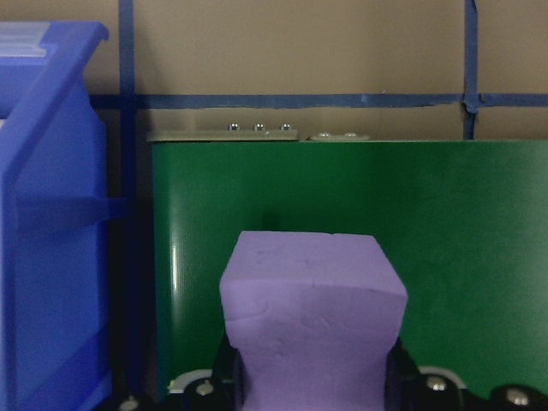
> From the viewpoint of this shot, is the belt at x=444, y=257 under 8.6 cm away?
no
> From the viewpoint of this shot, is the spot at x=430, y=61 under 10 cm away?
no
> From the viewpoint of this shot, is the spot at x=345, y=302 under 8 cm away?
no
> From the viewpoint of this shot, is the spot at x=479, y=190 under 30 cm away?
yes
